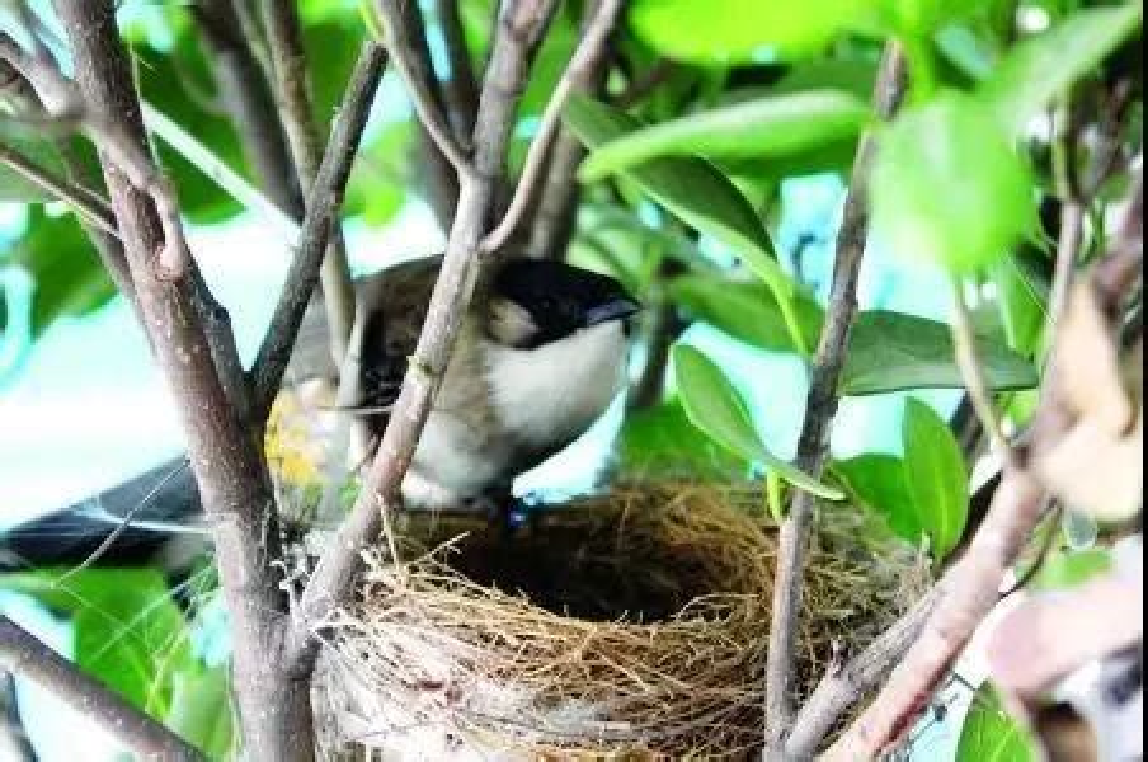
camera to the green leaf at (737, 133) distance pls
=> 52.3 cm
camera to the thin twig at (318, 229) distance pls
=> 75.2 cm
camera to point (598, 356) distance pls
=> 107.8 cm
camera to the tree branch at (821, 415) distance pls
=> 66.7 cm
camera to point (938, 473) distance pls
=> 71.2 cm
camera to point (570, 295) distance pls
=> 103.6 cm
